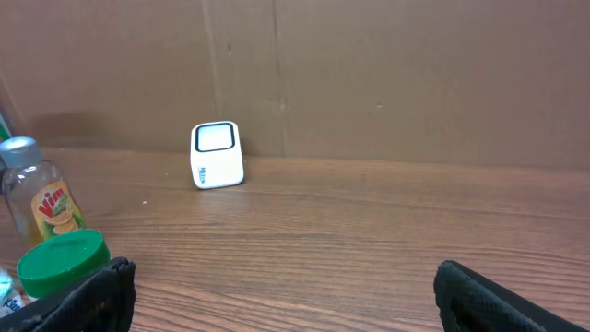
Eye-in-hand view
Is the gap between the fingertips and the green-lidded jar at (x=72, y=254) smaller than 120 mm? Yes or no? no
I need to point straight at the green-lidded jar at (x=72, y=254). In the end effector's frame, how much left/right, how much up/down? left by 201 mm, down by 114 mm
